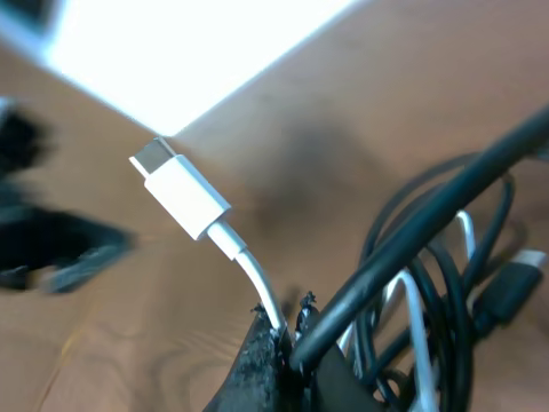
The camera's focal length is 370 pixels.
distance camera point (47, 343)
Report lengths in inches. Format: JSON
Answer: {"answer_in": 33.1}
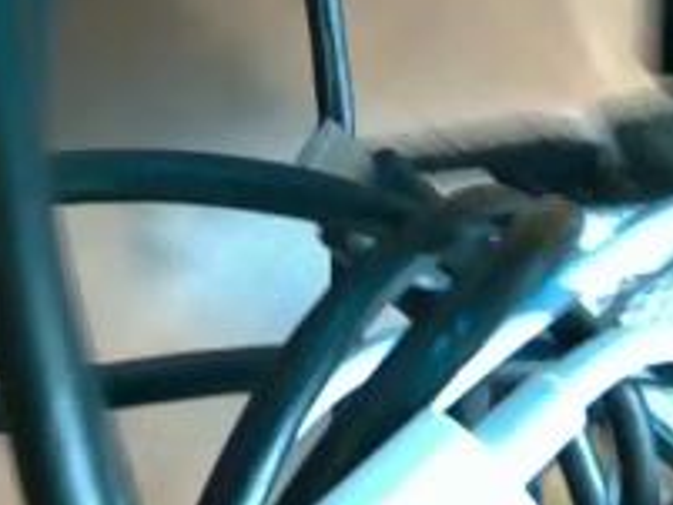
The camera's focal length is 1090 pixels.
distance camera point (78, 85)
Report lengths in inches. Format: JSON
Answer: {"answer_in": 13.5}
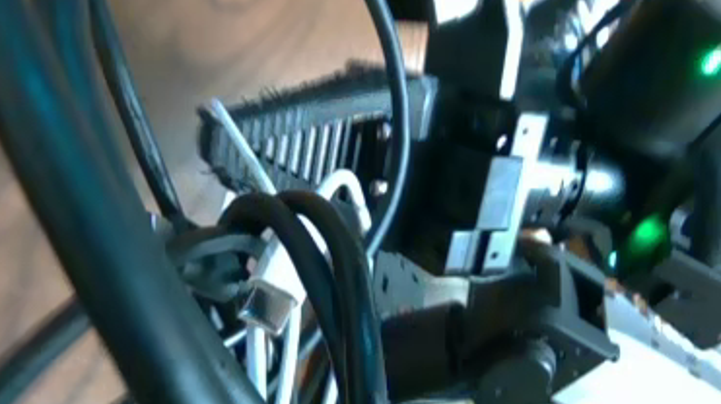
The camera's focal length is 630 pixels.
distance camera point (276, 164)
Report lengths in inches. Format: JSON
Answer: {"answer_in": 8.5}
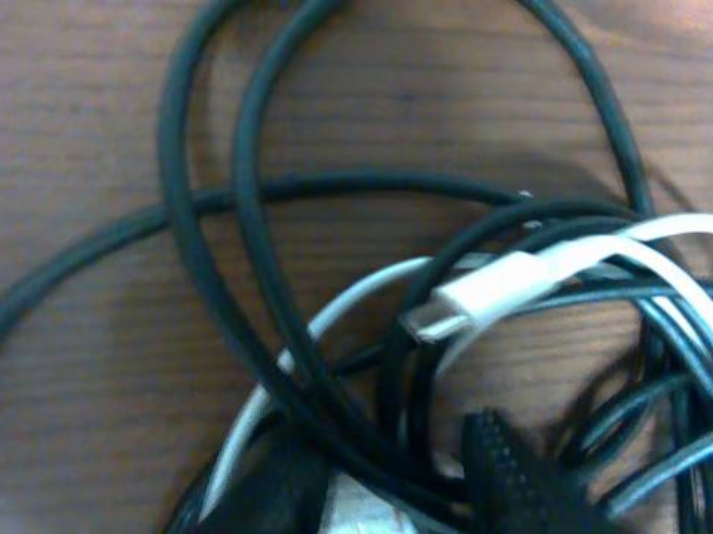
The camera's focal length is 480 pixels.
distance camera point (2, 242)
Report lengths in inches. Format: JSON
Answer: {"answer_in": 3.6}
